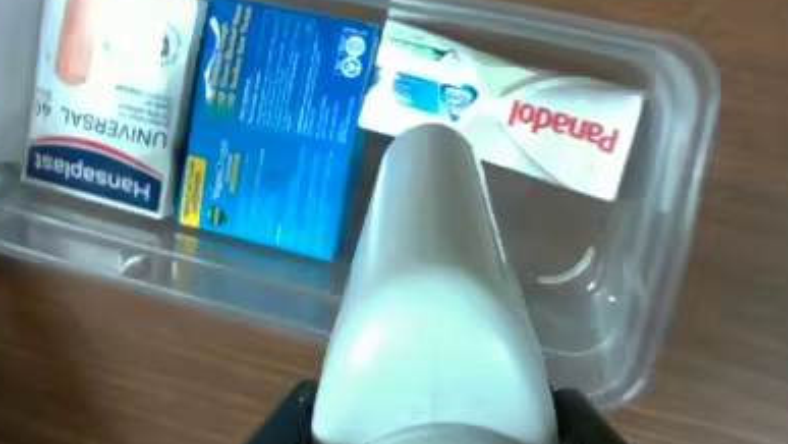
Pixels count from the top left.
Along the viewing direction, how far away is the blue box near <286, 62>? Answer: 298 millimetres
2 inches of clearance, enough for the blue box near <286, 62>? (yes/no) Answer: no
